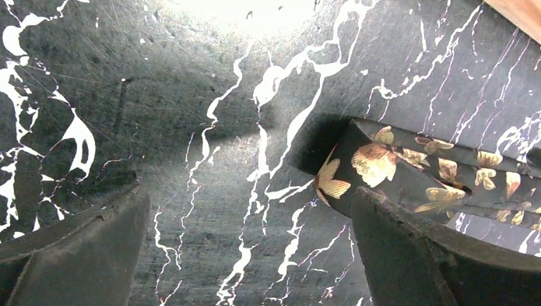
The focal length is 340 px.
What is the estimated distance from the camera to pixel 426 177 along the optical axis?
16.2cm

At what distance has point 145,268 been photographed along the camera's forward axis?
0.585 feet

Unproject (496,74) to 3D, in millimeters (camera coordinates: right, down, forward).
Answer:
(153, -53, 233)

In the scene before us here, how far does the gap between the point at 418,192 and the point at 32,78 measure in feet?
0.57

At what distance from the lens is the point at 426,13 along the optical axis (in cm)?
18.7

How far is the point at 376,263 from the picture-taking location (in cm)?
12.1

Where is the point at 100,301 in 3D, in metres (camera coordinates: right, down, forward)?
(-0.052, 0.046, 0.100)

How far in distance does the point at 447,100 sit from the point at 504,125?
0.07m

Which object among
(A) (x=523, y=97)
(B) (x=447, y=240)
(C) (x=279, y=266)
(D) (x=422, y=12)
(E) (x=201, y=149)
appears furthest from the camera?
(A) (x=523, y=97)

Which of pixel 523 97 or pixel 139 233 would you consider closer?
pixel 139 233

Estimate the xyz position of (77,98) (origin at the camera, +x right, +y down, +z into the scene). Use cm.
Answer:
(-7.7, -2.2, 13.1)

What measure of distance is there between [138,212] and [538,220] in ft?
1.25

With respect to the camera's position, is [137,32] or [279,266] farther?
[279,266]

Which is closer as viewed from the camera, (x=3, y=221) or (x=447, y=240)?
(x=447, y=240)

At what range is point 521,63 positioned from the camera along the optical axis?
240mm

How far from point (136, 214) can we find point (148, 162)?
1.23 inches

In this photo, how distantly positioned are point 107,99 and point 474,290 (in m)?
0.14

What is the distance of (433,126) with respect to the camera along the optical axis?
228 millimetres

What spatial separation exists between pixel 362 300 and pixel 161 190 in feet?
0.68

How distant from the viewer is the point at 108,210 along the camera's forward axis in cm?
10.8

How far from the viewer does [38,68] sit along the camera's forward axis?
0.12 meters

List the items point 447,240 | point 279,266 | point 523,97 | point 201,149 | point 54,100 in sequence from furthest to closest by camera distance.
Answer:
point 523,97, point 279,266, point 201,149, point 54,100, point 447,240

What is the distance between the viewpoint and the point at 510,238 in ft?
1.16
